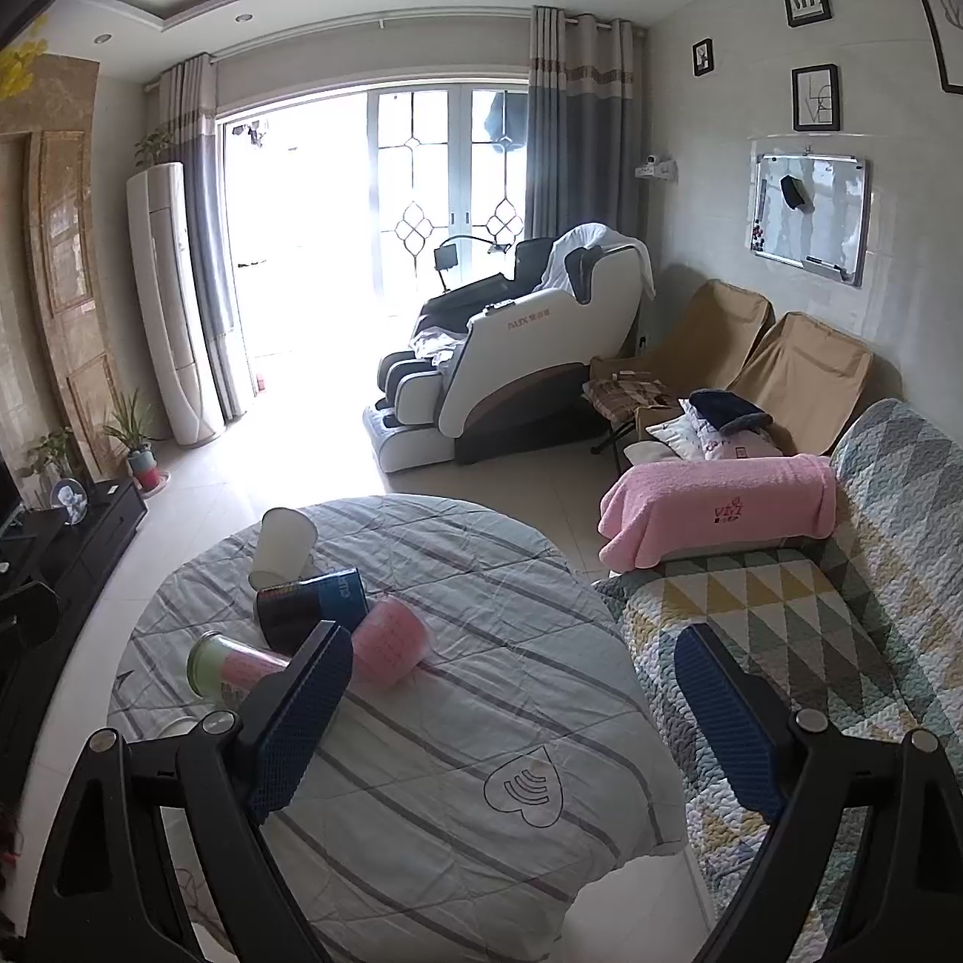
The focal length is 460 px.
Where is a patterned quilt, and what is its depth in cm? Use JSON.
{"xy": [887, 596], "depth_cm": 77.0}
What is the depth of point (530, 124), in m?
1.860
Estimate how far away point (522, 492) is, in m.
1.906
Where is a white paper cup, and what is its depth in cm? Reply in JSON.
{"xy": [287, 532], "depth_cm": 47.3}
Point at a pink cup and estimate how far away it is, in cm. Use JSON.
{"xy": [390, 640], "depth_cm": 37.0}
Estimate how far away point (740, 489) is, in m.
0.929
